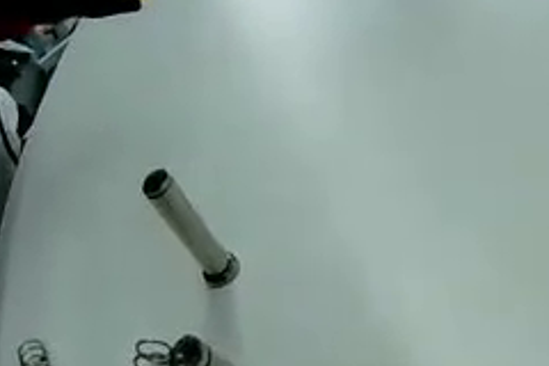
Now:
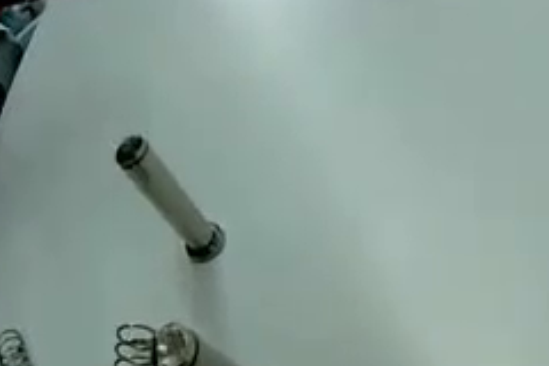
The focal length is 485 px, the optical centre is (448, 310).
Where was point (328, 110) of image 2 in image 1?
[339, 150]
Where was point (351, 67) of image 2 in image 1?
[362, 109]
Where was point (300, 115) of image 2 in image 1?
[314, 153]
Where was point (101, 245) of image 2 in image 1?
[124, 265]
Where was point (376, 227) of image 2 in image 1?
[379, 259]
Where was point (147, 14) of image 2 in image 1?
[172, 48]
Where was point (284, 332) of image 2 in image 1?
[292, 352]
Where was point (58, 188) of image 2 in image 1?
[84, 209]
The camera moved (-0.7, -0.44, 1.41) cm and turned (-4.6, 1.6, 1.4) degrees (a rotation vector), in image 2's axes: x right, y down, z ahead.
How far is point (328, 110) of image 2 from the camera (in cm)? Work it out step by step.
Same point in image 1: (339, 150)
Lens distortion: too large to triangulate
Depth by eye ≈ 20.0 cm
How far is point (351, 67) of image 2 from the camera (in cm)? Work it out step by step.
Same point in image 1: (362, 109)
Lens distortion: too large to triangulate
Depth by eye ≈ 21.2 cm
